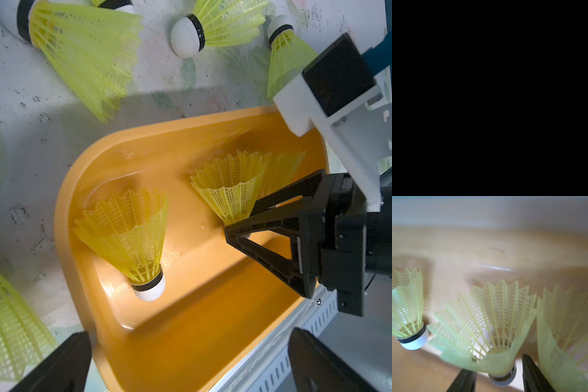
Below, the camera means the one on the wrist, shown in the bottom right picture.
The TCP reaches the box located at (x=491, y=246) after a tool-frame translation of 4 millimetres to the left, 82 millimetres up and 27 millimetres forward.
